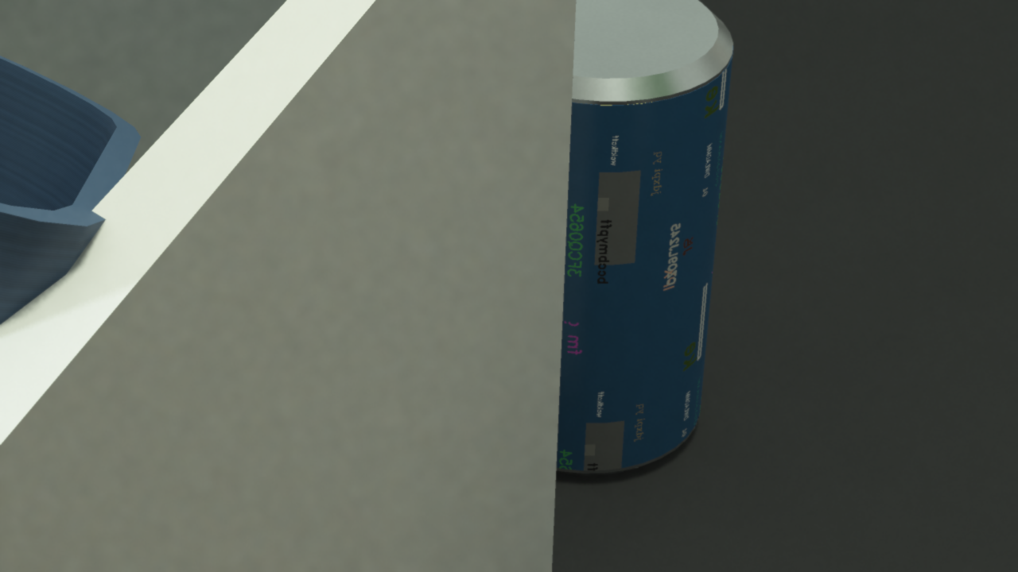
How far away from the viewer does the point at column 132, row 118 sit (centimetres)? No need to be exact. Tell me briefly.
About 45 cm.
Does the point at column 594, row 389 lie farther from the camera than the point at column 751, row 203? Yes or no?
no
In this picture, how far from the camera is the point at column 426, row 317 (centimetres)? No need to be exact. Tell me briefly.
35 cm from the camera.
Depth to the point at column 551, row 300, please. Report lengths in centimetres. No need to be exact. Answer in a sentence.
It's 45 cm away.
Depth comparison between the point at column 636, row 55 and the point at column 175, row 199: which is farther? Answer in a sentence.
The point at column 636, row 55 sits farther back.
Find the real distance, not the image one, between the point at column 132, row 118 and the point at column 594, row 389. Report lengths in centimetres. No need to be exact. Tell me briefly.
Straight line: 15 cm.
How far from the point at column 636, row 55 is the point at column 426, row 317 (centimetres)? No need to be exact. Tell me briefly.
~16 cm
